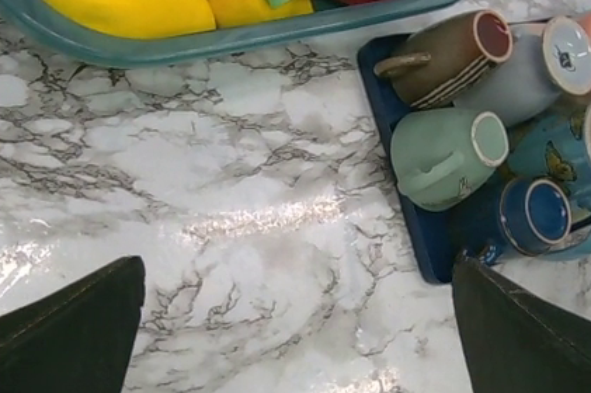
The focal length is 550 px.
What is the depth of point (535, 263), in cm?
51.4
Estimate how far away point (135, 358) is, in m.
0.341
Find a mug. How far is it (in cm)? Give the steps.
Position in the image: (451, 54)
Edges: (397, 95), (500, 15)
Apparent span = √((500 − 397)² + (95 − 15)²) = 130 px
Actual span ≈ 10.0 cm
Distance from the camera = focal length × actual span ÷ apparent span = 550 × 10.0 ÷ 130 = 42.3 cm
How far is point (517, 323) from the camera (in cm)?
10.1
